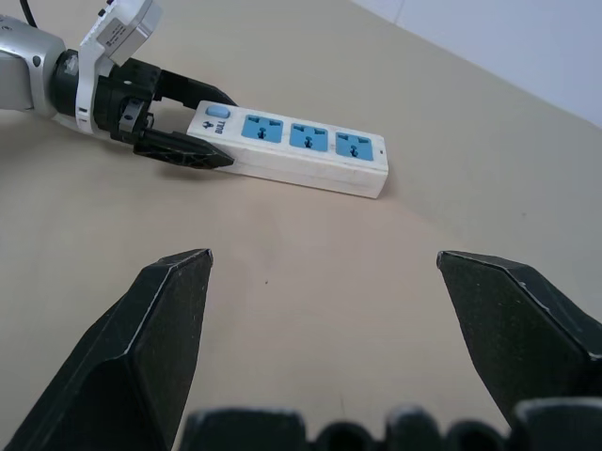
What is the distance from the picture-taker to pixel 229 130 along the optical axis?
1.013ft

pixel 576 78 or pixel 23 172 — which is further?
pixel 576 78

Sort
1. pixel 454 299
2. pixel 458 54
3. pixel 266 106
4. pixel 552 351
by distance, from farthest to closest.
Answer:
pixel 458 54 → pixel 266 106 → pixel 454 299 → pixel 552 351

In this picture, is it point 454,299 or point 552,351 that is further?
point 454,299

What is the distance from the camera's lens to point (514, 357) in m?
0.071

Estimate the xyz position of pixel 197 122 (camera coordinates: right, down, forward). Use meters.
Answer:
(-0.082, -0.085, 0.306)

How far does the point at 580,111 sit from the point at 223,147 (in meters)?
0.514

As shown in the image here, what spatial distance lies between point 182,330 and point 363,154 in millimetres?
273

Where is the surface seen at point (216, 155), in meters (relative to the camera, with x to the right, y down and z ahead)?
(-0.063, -0.055, 0.297)

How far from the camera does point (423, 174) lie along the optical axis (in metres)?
0.392

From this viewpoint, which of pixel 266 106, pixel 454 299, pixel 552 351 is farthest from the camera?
pixel 266 106

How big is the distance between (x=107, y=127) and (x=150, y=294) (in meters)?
0.252

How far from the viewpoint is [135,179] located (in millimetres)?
305

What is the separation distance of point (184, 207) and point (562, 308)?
0.271 metres

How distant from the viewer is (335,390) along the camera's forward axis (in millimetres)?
221

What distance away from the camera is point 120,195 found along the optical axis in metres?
0.291

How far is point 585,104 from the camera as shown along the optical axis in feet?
1.665

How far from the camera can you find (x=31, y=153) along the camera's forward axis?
0.984 feet

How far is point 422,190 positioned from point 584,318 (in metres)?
0.327

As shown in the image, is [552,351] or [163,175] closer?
[552,351]

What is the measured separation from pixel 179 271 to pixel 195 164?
0.237 m

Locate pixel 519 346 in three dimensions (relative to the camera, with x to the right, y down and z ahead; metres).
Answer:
(0.042, 0.023, 0.070)

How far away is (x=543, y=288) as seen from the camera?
6.9 centimetres
